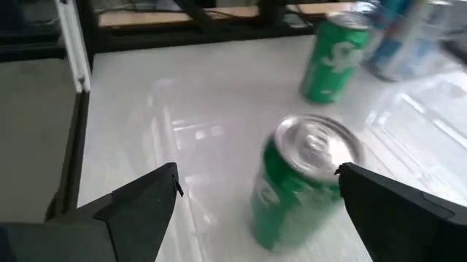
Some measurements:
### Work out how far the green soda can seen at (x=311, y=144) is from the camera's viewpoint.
13.8 centimeters

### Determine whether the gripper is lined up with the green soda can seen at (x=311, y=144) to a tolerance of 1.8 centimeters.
no

